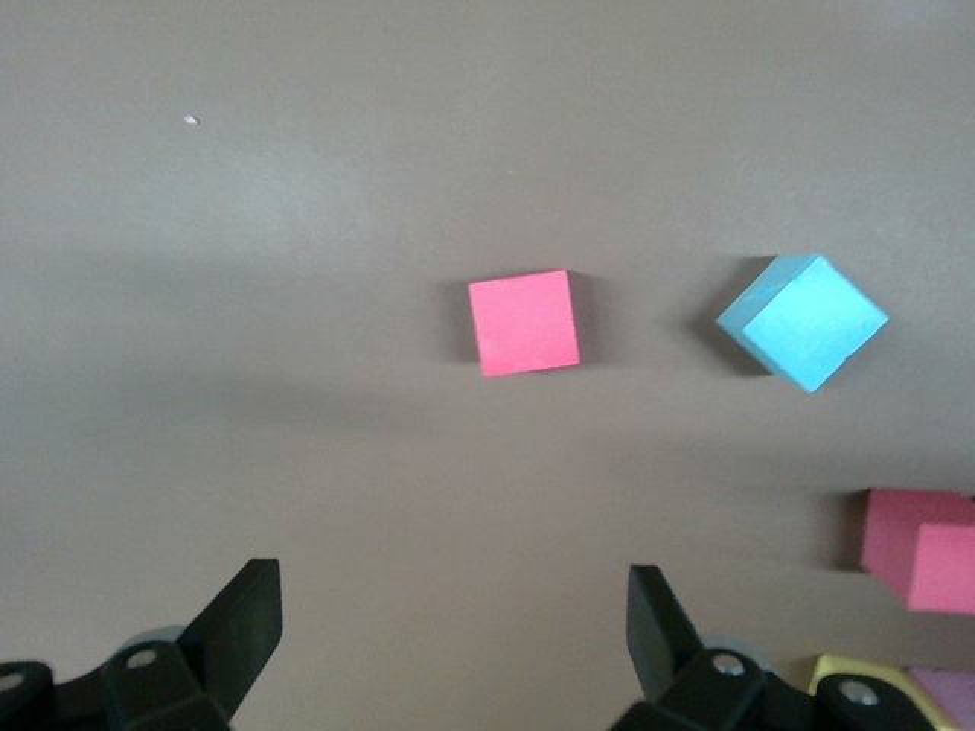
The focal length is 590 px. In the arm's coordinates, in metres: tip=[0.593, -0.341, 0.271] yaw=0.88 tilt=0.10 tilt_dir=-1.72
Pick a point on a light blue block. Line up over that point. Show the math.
Light blue block: pixel (800, 319)
Going straight down, the gripper lands at: (511, 403)
Gap right in the image ≈ 0.178 m
Gap up in the image ≈ 0.063 m
Image right, in the arm's axes = (cos(yaw), sin(yaw)) = (cos(0.88), sin(0.88)) = (0.637, 0.771)
Image up, in the arm's axes = (-sin(yaw), cos(yaw)) = (-0.771, 0.637)
Move = gap right × image right + gap up × image up = 0.178 × (0.637, 0.771) + 0.063 × (-0.771, 0.637) = (0.065, 0.177) m
Target = tip + move = (0.593, -0.341) + (0.065, 0.177) = (0.658, -0.164) m
Length of the move = √(0.065² + 0.177²) = 0.189 m
Lined up before the move (within 0.02 m)? 0.189 ≥ 0.02, so no
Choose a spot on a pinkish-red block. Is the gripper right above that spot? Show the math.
Pinkish-red block: pixel (523, 312)
Going straight down, the gripper lands at: (511, 403)
Gap right in the image ≈ 0.012 m
Gap up in the image ≈ 0.069 m
Image right, in the arm's axes = (cos(yaw), sin(yaw)) = (cos(0.88), sin(0.88)) = (0.637, 0.771)
Image up, in the arm's axes = (-sin(yaw), cos(yaw)) = (-0.771, 0.637)
Move = gap right × image right + gap up × image up = 0.012 × (0.637, 0.771) + 0.069 × (-0.771, 0.637) = (-0.046, 0.053) m
Target = tip + move = (0.593, -0.341) + (-0.046, 0.053) = (0.547, -0.288) m
Length of the move = √((-0.046)² + 0.053²) = 0.070 m
Lined up (within 0.02 m)? 0.070 ≥ 0.02, so no
